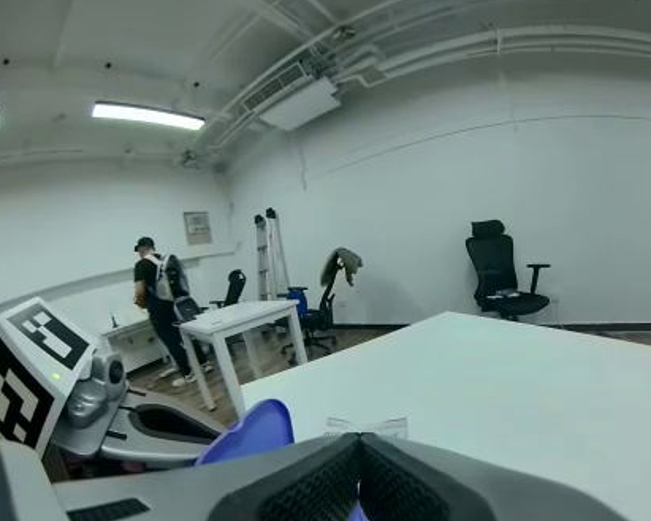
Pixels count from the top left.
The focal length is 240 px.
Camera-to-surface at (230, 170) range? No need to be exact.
The surface at (230, 170) sits about 4.4 m away.
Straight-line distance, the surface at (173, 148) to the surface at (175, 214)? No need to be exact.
Estimated: 1.0 m.
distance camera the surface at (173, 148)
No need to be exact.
Estimated at 3.4 m.
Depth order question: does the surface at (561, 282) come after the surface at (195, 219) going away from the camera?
no
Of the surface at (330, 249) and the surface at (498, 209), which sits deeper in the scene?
The surface at (330, 249) sits farther back.
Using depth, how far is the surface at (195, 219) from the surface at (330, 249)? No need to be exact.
I'd say 2.3 m.
